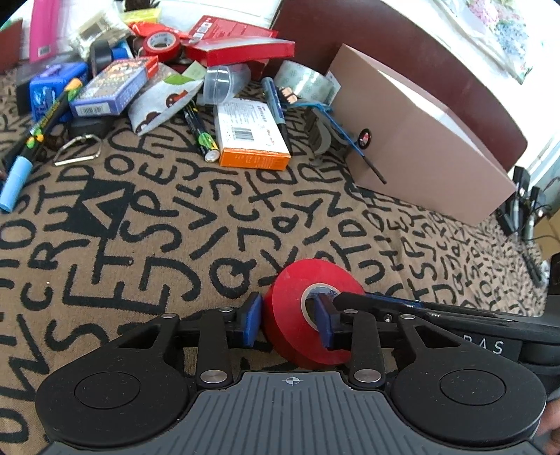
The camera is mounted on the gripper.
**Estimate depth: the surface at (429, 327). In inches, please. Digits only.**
3.2

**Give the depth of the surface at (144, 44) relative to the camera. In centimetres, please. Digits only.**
21.3

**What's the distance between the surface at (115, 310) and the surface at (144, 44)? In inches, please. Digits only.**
11.8

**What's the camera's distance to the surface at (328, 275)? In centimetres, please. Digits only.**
17.1

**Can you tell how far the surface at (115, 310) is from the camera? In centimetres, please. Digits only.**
12.1

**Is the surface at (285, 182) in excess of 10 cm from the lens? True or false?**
true

